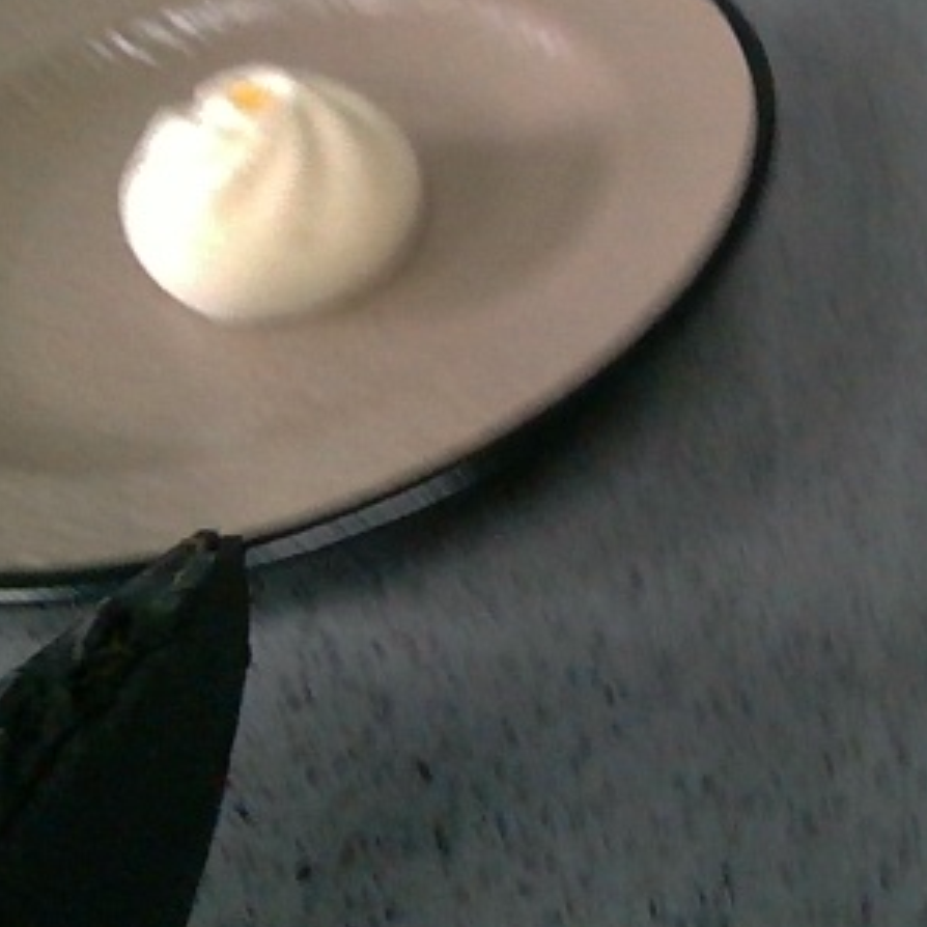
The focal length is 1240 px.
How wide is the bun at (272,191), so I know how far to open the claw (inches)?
2.2 inches.
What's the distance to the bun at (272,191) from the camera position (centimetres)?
23.2 centimetres.
